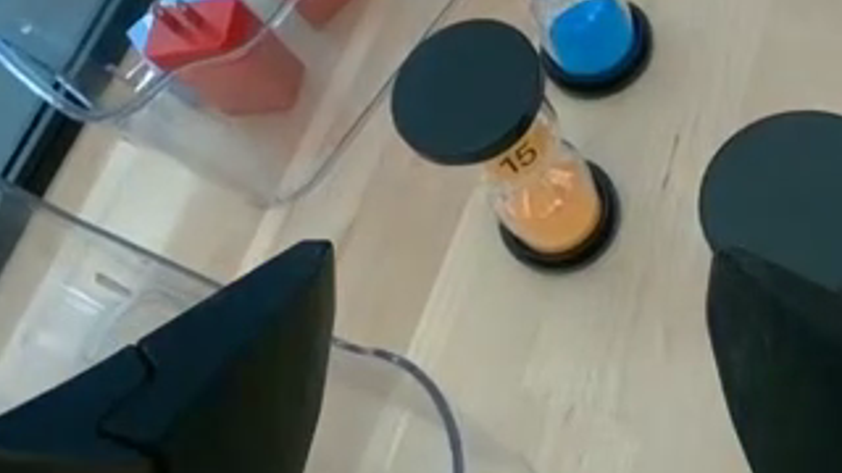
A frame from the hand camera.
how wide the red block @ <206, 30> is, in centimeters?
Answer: Just about 4.3 centimetres.
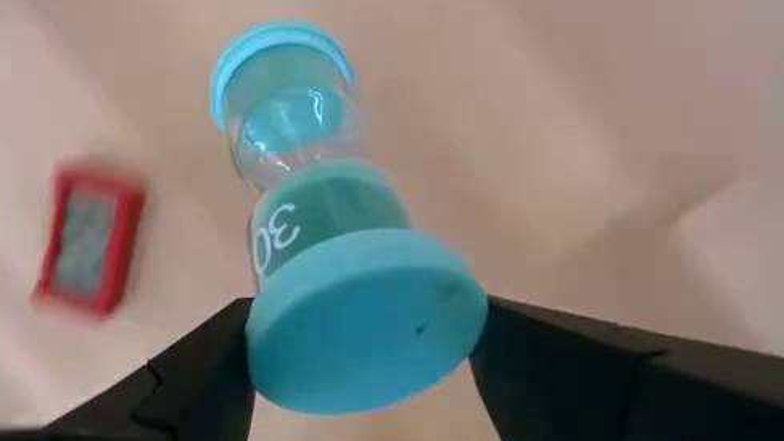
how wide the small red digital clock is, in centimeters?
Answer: Just about 3.4 centimetres.
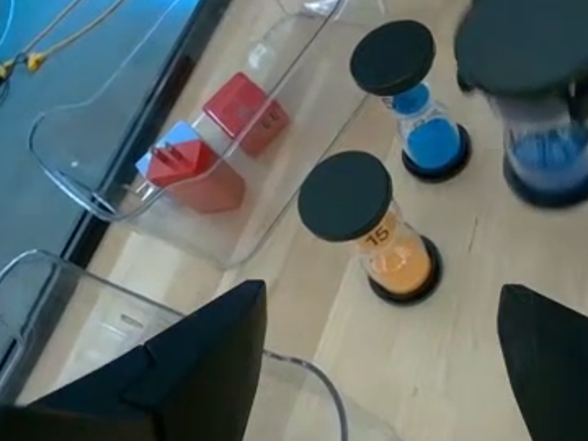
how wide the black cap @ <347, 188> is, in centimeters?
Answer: Just about 4.5 centimetres.
